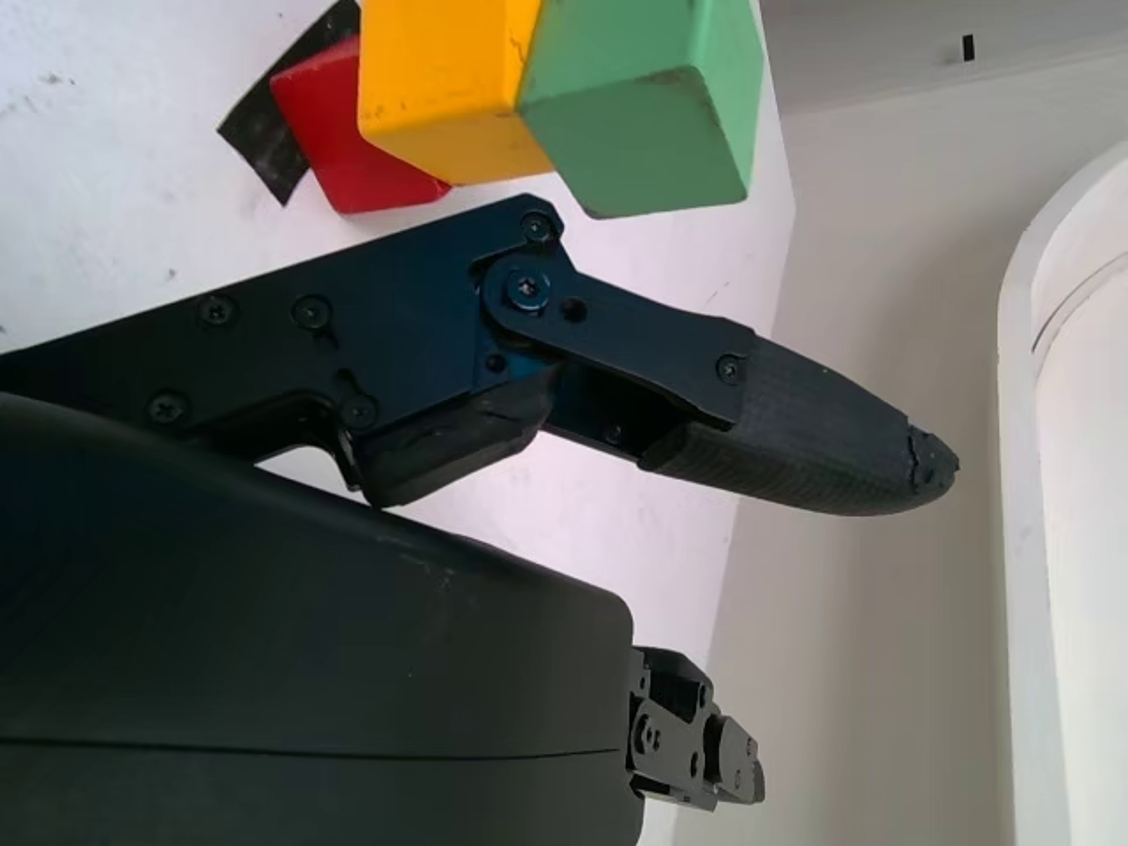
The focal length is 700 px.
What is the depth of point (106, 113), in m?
0.177
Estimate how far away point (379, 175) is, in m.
0.224
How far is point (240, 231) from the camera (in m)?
0.211
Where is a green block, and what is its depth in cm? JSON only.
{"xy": [644, 99], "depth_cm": 15.7}
